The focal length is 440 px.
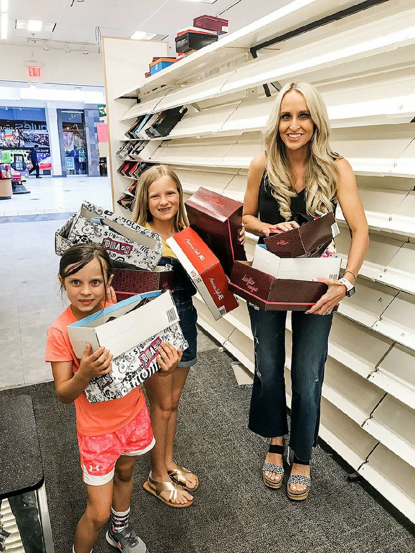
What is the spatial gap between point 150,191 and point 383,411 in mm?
1355

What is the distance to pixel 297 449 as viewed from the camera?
1.91m

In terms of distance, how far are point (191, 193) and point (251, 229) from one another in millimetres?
2028

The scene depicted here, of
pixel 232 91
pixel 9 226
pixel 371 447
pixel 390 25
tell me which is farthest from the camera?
pixel 9 226

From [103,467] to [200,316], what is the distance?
2551mm

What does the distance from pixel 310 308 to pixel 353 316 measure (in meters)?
0.44

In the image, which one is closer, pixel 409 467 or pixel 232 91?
pixel 409 467

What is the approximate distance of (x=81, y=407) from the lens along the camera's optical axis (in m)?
1.36

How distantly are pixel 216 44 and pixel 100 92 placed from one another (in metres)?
14.9

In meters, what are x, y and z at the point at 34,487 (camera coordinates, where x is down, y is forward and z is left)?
(0.45, 0.95, 0.37)

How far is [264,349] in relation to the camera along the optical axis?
1.89m

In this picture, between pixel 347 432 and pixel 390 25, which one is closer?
pixel 390 25

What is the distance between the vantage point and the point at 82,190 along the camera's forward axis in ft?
49.6

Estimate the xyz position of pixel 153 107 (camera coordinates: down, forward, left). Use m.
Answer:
(-1.65, 4.33, 0.53)

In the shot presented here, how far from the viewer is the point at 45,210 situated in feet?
34.5

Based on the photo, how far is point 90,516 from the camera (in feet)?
4.49

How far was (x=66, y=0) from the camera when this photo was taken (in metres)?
7.54

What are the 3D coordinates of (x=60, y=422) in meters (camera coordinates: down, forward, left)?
(0.80, 2.43, 0.80)

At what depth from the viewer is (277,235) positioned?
4.99ft

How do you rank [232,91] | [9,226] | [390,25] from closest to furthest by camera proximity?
[390,25], [232,91], [9,226]

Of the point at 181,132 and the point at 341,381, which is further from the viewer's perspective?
the point at 181,132

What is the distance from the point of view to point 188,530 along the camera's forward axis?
175 cm

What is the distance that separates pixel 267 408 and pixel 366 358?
494 mm
